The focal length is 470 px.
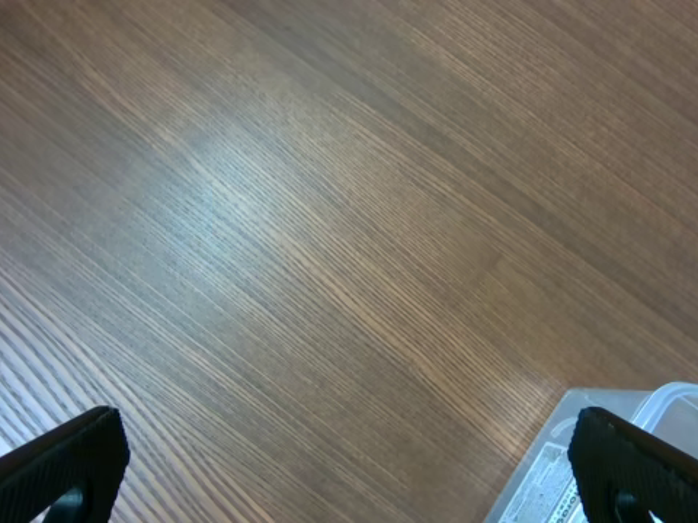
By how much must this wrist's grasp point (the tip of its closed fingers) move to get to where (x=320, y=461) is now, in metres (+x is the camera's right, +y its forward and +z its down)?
(-0.017, 0.195, 0.089)

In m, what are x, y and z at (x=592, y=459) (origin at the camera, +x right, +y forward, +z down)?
(0.045, 0.087, 0.037)

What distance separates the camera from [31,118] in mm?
315

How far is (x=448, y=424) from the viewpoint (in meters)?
0.300

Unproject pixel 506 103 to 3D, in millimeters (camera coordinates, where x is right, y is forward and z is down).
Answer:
(115, 342, -115)

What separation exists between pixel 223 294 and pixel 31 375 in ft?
0.409

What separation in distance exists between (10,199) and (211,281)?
0.141 metres

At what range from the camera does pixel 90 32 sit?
0.329m

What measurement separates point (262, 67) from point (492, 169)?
0.177 m

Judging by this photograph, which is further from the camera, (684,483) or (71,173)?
(71,173)

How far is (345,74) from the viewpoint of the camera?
337 mm

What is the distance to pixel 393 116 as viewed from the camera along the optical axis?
0.334m

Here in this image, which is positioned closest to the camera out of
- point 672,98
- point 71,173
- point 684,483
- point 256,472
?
point 684,483

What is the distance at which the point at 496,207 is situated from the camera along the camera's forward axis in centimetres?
32.8

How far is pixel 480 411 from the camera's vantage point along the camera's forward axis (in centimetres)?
30.2

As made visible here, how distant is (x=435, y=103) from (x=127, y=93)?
21.4cm

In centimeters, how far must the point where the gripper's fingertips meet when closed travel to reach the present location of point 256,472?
22.1

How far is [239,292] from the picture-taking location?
12.00 inches

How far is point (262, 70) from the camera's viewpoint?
0.333m

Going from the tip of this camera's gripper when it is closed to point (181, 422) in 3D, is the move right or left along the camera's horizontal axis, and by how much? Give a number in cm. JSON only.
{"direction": "left", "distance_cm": 10.3}

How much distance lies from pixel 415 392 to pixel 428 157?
16.0cm

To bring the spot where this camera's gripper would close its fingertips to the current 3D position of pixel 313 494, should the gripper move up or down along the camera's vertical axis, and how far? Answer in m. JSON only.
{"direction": "down", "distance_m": 0.109}

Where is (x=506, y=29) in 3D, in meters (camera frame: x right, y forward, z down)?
(0.119, 0.353, -0.175)

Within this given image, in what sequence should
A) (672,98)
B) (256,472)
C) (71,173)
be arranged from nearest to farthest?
1. (256,472)
2. (71,173)
3. (672,98)

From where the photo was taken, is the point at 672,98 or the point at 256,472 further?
the point at 672,98

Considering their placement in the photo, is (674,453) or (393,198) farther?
(393,198)

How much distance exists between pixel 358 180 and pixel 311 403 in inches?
5.89
